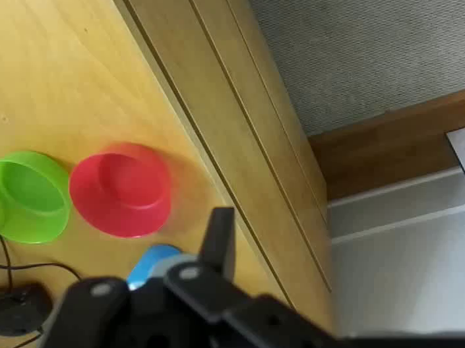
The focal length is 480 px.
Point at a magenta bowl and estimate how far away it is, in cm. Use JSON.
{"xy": [119, 191], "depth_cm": 60.4}
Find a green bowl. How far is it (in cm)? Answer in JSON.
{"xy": [19, 196], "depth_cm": 61.8}
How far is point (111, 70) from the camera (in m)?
0.522
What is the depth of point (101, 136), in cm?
56.6
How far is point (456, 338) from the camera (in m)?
0.097
